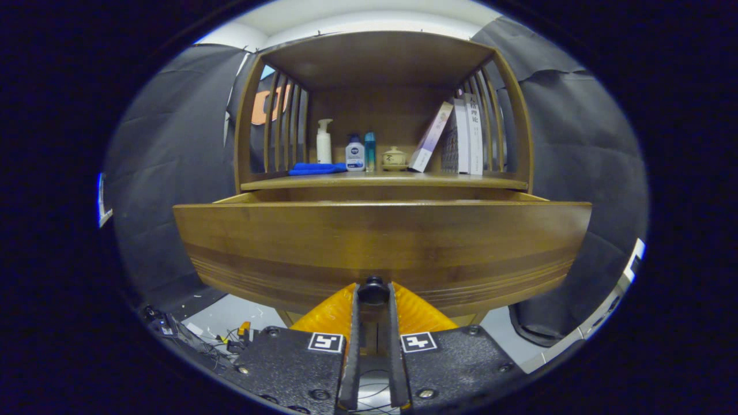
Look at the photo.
| farthest of the small lidded jar at (x=394, y=156) and the drawer at (x=380, y=242) | the small lidded jar |
| real distance the dark round knob at (x=373, y=289) to the small lidded jar at (x=394, y=156) | 0.479 m |
| the dark round knob at (x=373, y=289) vs the pump bottle at (x=324, y=142) closest | the dark round knob |
| viewer distance to the folded cloth at (x=316, y=168) | 0.483 m |
| depth excess of the spot at (x=255, y=178) over the spot at (x=240, y=249) | 0.191 m |
| the pump bottle at (x=324, y=142) → the folded cloth at (x=316, y=168) length | 0.118 m |
| the spot at (x=488, y=240) depth (from camera) | 0.139 m |
| the spot at (x=481, y=161) depth | 0.415 m |
